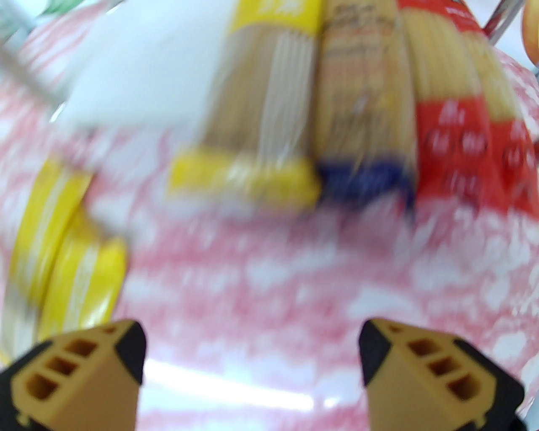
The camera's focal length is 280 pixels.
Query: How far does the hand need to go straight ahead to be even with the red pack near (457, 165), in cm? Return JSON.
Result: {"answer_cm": 7}
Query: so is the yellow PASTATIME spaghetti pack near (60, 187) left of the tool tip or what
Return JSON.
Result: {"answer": true}
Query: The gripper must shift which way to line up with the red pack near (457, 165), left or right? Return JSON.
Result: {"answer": "right"}
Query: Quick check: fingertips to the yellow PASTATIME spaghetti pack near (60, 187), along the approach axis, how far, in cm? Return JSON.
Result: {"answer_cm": 16}
